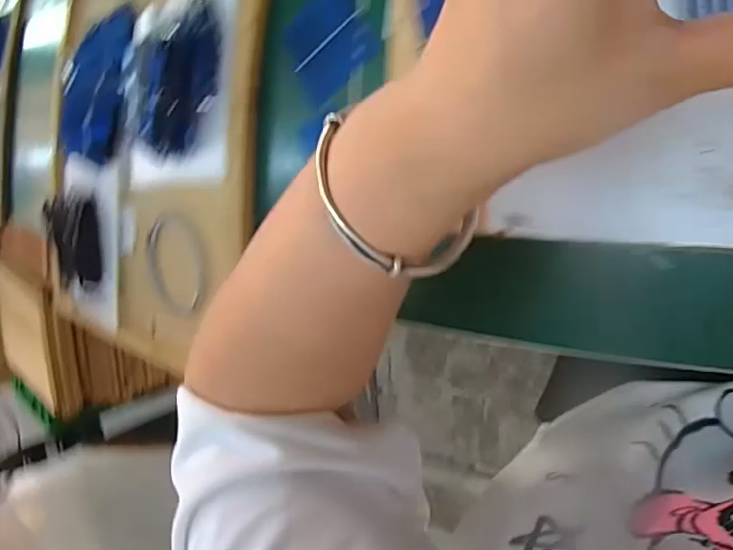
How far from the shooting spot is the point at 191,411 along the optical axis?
0.886 ft

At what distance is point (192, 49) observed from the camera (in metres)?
0.42

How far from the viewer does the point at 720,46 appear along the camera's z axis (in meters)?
0.12

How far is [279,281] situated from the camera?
0.22 meters

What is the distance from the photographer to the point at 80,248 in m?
0.57

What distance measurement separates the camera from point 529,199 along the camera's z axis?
0.902ft

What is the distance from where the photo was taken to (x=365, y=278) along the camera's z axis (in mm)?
204
